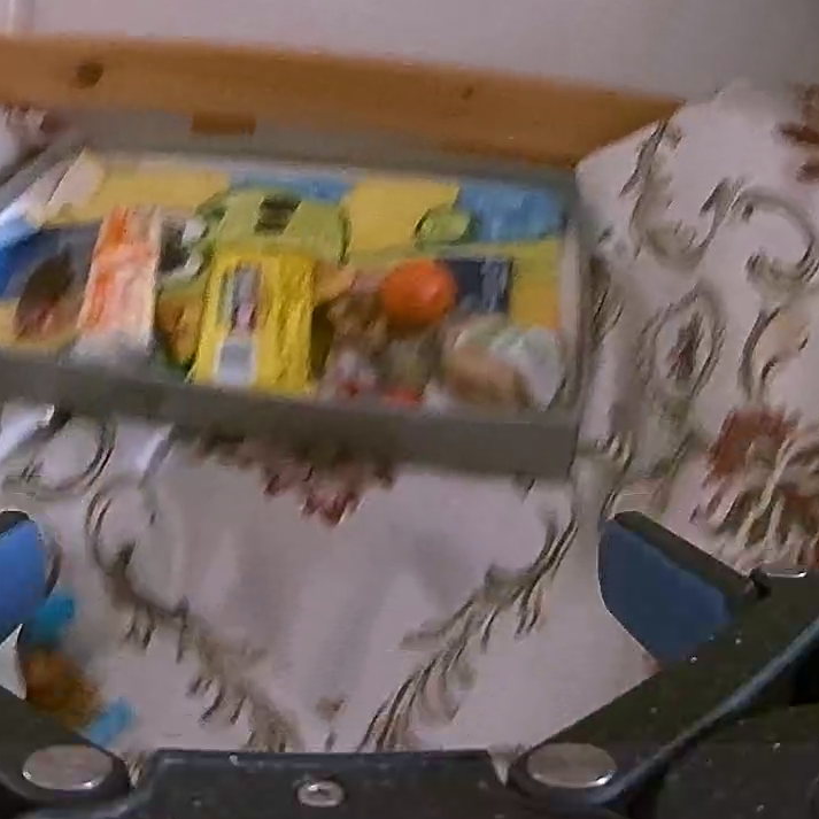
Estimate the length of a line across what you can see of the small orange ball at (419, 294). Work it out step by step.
Physical span ≈ 3.7 cm
Edges: (379, 294), (456, 294)
Span in pixels = 456 − 379 = 77 px
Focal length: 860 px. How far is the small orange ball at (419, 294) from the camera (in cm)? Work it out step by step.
Depth = focal length × physical span / span in pixels = 860 × 3.7 / 77 = 41.3 cm
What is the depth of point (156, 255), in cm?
45.2
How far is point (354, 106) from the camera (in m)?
0.61
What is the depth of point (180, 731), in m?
0.27
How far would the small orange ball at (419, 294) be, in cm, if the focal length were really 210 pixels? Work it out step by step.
Depth = focal length × physical span / span in pixels = 210 × 3.7 / 77 = 10.1 cm
